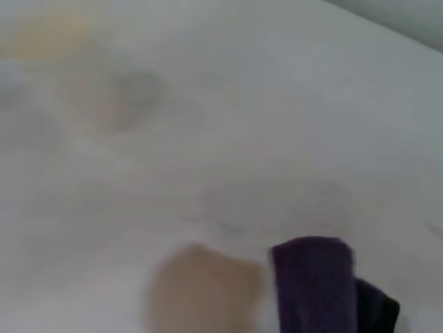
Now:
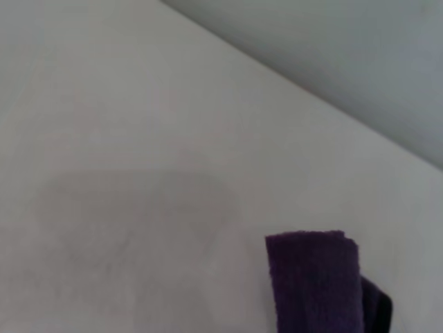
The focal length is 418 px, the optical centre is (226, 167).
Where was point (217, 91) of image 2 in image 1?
[394, 73]
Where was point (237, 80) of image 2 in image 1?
[412, 61]
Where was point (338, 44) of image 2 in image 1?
out of view
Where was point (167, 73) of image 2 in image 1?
[348, 62]
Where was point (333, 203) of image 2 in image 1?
out of view
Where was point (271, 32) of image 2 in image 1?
out of view
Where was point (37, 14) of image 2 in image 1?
[243, 26]
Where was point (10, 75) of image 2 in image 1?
[230, 76]
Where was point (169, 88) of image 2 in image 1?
[352, 74]
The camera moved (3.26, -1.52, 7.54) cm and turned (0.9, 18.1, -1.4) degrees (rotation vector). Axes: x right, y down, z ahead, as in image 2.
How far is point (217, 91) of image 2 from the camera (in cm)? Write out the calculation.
Match in image 1: (394, 73)
Lens distortion: small
Corrected for the turn = (394, 73) rotated by (-0.9, -18.1, 1.4) degrees = (255, 89)
Disparity in x = 255 − 217 = 38 px
Pixels from centre = 255 − 226 = 29 px
Depth = (focal length × move right − pixels from centre × move ahead) / disparity = (418 × 3.26 − 29 × 7.54) / 38 = (1362.68 − 218.66) / 38 = 1144.02 / 38 = 30.1 cm
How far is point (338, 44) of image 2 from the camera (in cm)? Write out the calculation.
Match in image 1: out of view, so can't triangulate
Depth by eye ≈ 31.0 cm
